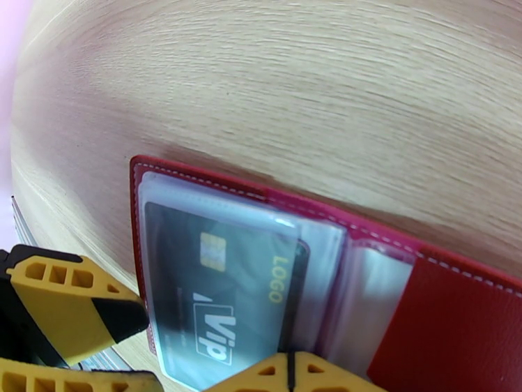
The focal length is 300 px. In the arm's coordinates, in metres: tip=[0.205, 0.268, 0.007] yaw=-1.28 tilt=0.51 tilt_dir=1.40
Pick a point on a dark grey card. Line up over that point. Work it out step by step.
Dark grey card: pixel (208, 292)
Where the gripper would land: (303, 357)
Offset right in the image ≈ -0.029 m
Offset up in the image ≈ 0.024 m
Image right, in the arm's axes = (cos(yaw), sin(yaw)) = (cos(-1.28), sin(-1.28)) = (0.287, -0.958)
Image up, in the arm's axes = (-sin(yaw), cos(yaw)) = (0.958, 0.287)
Move = offset right * image right + offset up * image up = -0.029 * (0.287, -0.958) + 0.024 * (0.958, 0.287) = (0.015, 0.035) m
Goal = tip + move = (0.205, 0.268) + (0.015, 0.035) = (0.220, 0.303) m
Distance to move = sqrt(0.015^2 + 0.035^2) = 0.038 m
Lined up before moving (within 0.02 m)? 0.038 >= 0.02, so no
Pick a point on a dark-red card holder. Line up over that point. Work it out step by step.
Dark-red card holder: pixel (474, 335)
Where the gripper would land: (303, 357)
Offset right in the image ≈ 0.051 m
Offset up in the image ≈ 0.024 m
Image right, in the arm's axes = (cos(yaw), sin(yaw)) = (cos(-1.28), sin(-1.28)) = (0.287, -0.958)
Image up, in the arm's axes = (-sin(yaw), cos(yaw)) = (0.958, 0.287)
Move = offset right * image right + offset up * image up = 0.051 * (0.287, -0.958) + 0.024 * (0.958, 0.287) = (0.038, -0.042) m
Goal = tip + move = (0.205, 0.268) + (0.038, -0.042) = (0.243, 0.226) m
Distance to move = sqrt(0.038^2 + (-0.042)^2) = 0.057 m
Lined up before moving (within 0.02 m)? 0.057 >= 0.02, so no
